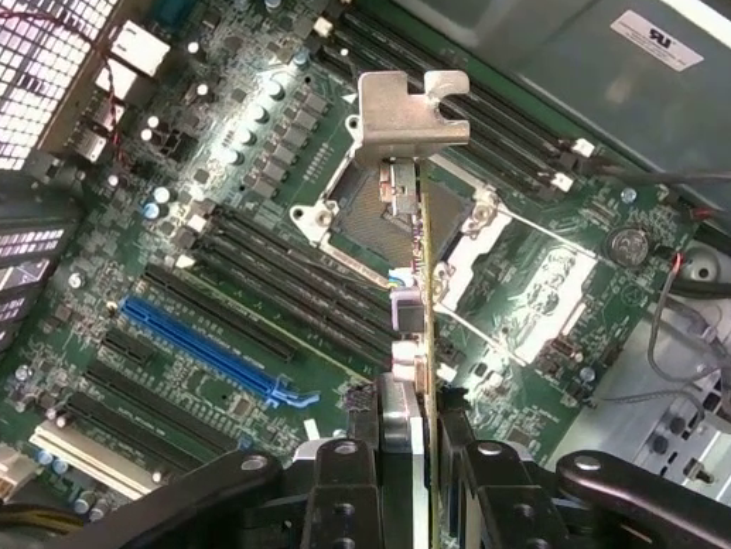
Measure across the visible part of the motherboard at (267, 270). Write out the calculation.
True span: about 30.2 cm
Edge pixels: (69, 149), (554, 447)
Span in pixels = sqrt((554 - 69)^2 + (447 - 149)^2) = 569 px
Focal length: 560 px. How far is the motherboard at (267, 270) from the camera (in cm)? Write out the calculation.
Depth = focal length * true span / span in pixels = 560 * 30.2 / 569 = 29.7 cm
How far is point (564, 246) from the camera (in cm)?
30.0
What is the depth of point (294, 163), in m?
0.292
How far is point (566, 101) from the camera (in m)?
0.282
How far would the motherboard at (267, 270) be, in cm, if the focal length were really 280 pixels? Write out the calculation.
Depth = focal length * true span / span in pixels = 280 * 30.2 / 569 = 14.9 cm
